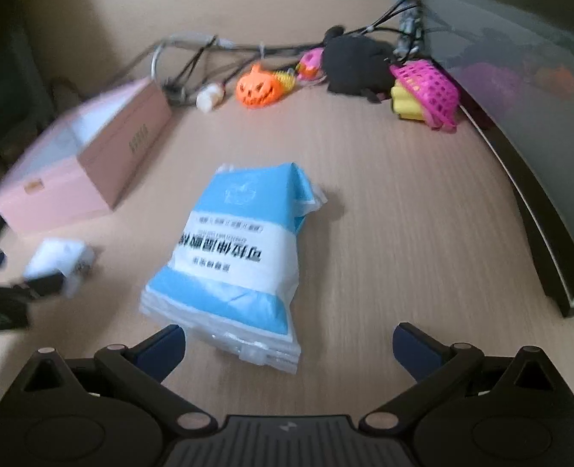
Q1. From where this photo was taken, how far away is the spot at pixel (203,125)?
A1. 36.7cm.

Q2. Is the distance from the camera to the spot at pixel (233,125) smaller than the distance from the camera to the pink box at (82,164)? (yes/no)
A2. No.

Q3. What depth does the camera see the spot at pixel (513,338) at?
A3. 13.3cm.

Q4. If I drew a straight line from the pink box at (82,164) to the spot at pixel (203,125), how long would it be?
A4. 16.2cm.

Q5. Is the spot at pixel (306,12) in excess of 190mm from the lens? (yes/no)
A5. Yes.

